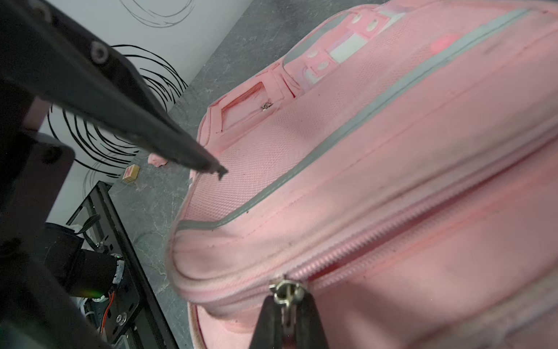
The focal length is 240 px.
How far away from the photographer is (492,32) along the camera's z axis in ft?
0.342

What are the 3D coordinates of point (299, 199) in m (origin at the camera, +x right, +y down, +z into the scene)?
(0.010, 0.011, 0.111)

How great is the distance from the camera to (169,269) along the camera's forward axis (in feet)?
0.380

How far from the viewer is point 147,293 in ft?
1.235

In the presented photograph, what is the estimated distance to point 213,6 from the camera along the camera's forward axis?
2.197 feet

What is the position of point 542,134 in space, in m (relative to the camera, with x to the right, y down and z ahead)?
(0.084, -0.012, 0.074)

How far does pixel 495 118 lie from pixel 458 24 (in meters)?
0.072

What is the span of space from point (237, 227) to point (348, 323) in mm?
61

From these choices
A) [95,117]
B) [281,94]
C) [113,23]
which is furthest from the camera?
[113,23]

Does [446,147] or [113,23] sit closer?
[446,147]

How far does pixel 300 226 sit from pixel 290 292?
0.077 ft

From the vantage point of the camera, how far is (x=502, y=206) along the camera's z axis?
79mm

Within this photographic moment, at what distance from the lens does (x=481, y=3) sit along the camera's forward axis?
12.6cm

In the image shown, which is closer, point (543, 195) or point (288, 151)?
point (543, 195)

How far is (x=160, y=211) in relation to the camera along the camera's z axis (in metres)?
0.451

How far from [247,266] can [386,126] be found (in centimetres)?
8.2

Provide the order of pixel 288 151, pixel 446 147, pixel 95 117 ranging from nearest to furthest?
1. pixel 95 117
2. pixel 446 147
3. pixel 288 151

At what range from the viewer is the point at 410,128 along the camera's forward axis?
9.9 centimetres

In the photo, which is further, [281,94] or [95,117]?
[281,94]

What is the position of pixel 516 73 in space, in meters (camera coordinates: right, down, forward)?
(0.089, -0.036, 0.087)

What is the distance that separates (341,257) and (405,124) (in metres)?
0.059

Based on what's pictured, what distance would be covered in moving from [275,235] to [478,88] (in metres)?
0.098

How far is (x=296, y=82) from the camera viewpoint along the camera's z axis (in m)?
0.268
